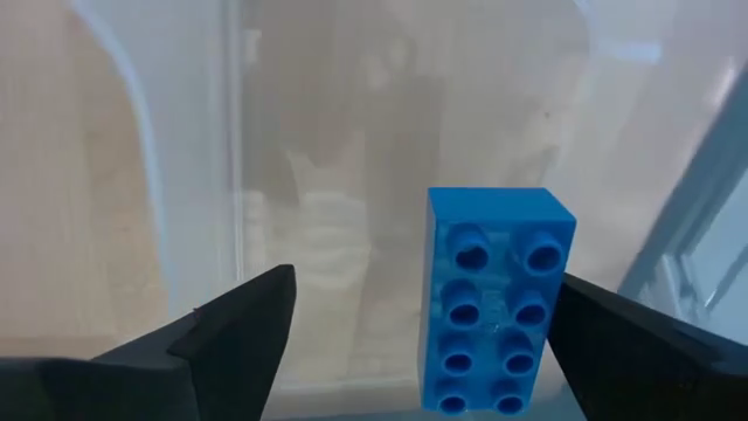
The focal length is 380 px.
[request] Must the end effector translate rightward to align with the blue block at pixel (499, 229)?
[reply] Yes
